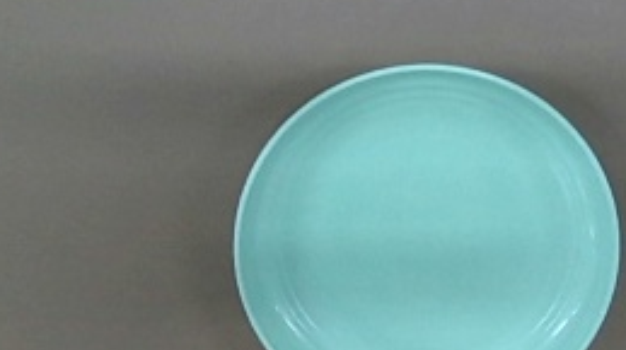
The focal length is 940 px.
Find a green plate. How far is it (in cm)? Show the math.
Position in the image: (426, 218)
Edges: (235, 247), (617, 247)
Span in the image = 617 - 235 = 382 px
Physical span ≈ 19.6 cm
Depth = focal length · physical span / span in the image = 940 · 19.6 / 382 = 48.2 cm
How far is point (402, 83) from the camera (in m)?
0.476
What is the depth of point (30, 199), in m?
0.498
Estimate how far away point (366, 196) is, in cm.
49.7
